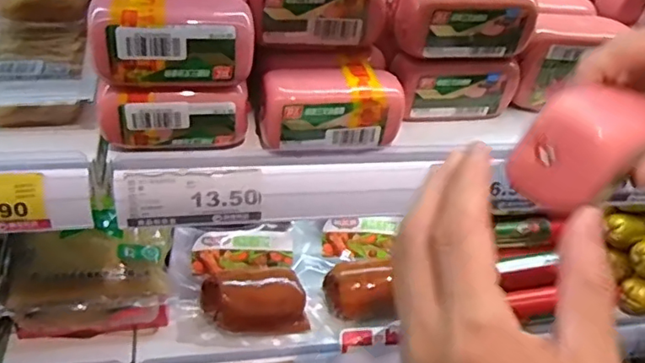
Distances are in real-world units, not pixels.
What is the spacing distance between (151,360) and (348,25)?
362mm

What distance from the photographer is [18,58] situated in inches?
15.72

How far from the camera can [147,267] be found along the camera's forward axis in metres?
0.528

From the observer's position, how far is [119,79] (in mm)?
343

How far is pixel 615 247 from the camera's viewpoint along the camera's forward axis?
66.5cm

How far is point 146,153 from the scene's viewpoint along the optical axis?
0.387 m

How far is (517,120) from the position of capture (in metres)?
0.483

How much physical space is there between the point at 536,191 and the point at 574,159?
2.2 cm

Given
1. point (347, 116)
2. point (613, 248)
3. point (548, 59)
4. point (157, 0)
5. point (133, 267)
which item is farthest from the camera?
point (613, 248)

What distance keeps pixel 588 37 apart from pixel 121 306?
456 mm

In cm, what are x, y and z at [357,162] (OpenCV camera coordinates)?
(2.6, -1.4, 41.9)

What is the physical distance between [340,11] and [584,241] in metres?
0.236

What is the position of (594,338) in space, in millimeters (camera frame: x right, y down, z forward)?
(105, 60, 224)

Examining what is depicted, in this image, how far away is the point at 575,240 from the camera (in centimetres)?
23.5

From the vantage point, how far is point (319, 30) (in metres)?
0.405

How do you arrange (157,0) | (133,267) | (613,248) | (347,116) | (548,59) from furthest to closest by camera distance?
(613,248) > (133,267) > (548,59) > (347,116) > (157,0)

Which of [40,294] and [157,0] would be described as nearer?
[157,0]

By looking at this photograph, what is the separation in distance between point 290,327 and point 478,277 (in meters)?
0.376

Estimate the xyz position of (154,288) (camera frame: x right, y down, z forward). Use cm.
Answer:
(-15.6, 9.9, 52.4)

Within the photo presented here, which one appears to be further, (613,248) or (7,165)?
(613,248)

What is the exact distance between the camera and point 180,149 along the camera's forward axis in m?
0.390

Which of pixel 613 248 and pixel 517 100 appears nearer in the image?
pixel 517 100

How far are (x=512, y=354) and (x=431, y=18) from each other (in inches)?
10.54
